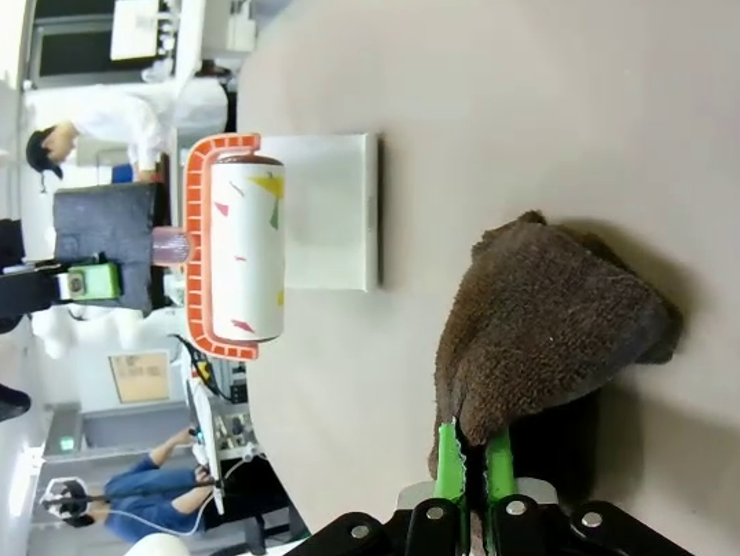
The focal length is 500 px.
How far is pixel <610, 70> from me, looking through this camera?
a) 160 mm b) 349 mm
a) 160 mm
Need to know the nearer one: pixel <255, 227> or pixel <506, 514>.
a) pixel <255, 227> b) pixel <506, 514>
b) pixel <506, 514>
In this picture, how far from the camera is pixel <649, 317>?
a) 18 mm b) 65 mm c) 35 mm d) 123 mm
d) 123 mm
